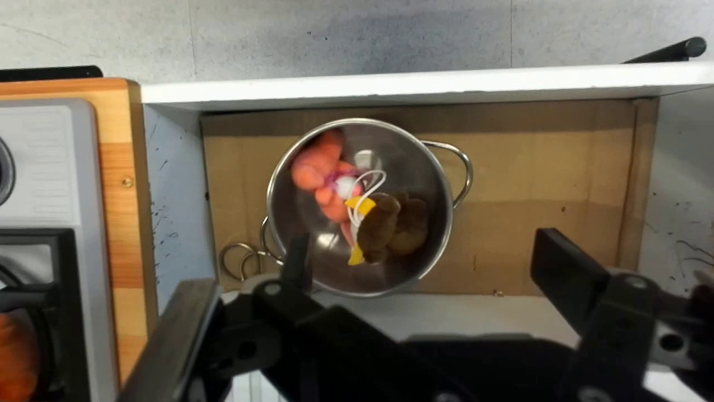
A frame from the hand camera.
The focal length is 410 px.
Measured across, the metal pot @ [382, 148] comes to 0.121 meters.
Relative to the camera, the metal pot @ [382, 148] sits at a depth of 0.286 meters.
